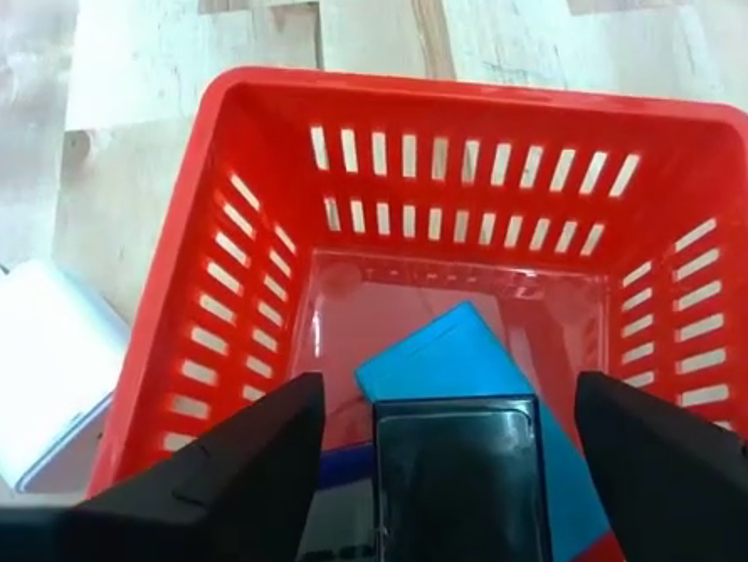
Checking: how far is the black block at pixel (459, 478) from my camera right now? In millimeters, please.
101
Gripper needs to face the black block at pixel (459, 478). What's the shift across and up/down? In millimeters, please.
right by 0, down by 11
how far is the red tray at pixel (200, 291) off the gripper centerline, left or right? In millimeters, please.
left by 50
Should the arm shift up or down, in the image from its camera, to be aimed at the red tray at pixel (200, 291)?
up
